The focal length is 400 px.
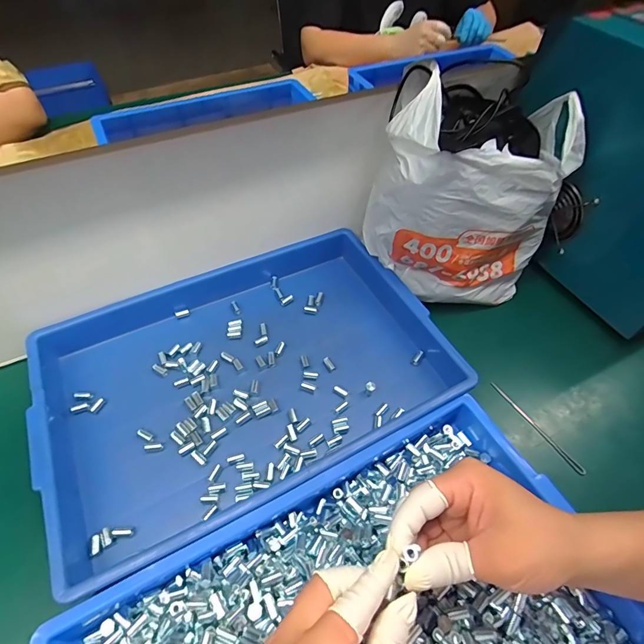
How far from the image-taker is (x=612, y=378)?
1.592 feet

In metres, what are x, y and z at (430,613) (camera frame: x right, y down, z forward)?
(0.084, 0.225, 0.310)

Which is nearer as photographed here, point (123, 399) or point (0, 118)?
point (123, 399)

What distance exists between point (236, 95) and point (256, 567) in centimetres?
66.6

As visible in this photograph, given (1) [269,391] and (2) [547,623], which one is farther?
(1) [269,391]

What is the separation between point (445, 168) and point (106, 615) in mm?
493

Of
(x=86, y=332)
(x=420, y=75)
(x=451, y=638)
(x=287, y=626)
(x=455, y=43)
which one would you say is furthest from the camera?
(x=455, y=43)

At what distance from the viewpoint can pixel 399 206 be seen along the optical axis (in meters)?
0.441

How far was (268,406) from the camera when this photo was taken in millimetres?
438

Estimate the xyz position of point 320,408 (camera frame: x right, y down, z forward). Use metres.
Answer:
(-0.002, 0.096, 0.443)

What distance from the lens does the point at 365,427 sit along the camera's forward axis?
43.3 cm

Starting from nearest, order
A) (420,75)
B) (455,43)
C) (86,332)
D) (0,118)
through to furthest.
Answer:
(420,75), (86,332), (0,118), (455,43)

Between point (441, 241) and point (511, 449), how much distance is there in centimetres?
22.9

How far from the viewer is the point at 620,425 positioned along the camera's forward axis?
0.453 meters

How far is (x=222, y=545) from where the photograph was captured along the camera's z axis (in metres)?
0.355

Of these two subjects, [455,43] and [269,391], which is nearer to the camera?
[269,391]

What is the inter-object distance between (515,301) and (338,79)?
69.5 cm

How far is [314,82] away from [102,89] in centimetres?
155.7

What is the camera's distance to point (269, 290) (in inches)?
21.63

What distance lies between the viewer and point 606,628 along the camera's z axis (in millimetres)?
321

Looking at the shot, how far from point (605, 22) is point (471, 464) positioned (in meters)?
0.468

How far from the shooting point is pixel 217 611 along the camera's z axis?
31.0 centimetres

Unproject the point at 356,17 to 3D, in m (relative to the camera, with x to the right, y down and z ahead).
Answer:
(0.092, -0.816, 1.075)
